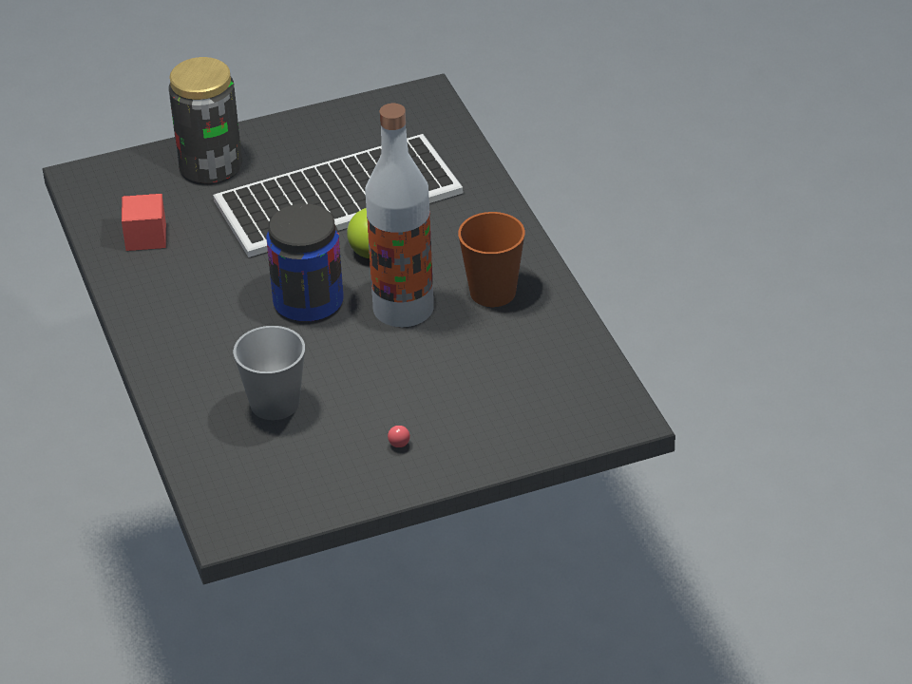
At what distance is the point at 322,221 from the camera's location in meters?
2.93

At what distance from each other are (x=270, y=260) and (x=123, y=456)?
3.599ft

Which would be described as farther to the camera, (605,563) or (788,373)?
(788,373)

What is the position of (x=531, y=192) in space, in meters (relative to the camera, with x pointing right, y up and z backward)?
(0.140, 0.277, -4.450)

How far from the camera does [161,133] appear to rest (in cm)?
461.9

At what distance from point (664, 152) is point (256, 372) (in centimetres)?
189.2

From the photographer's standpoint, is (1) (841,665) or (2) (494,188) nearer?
(2) (494,188)

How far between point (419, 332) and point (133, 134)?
5.896 ft

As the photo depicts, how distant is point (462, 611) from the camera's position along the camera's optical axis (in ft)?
12.06

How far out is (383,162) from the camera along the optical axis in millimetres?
2836

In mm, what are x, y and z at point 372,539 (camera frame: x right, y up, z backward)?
(-131, -311, -3797)

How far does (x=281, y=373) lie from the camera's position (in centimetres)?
279.0

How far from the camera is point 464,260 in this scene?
9.731 feet

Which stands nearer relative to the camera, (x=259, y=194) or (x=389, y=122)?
(x=389, y=122)

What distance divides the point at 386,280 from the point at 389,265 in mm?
27

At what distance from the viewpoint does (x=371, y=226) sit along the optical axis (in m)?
2.89

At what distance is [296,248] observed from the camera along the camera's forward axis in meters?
2.90
